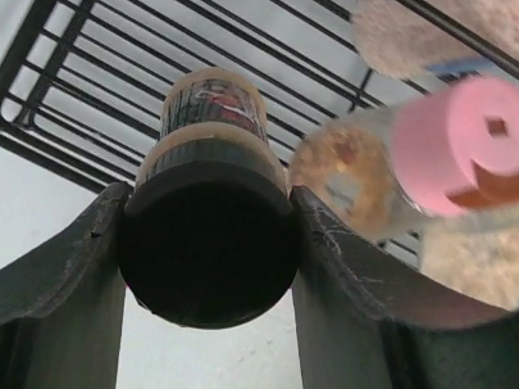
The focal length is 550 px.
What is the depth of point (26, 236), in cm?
39.8
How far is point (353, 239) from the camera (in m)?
0.103
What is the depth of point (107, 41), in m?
0.406
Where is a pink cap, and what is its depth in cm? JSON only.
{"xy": [470, 152], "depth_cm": 19.1}
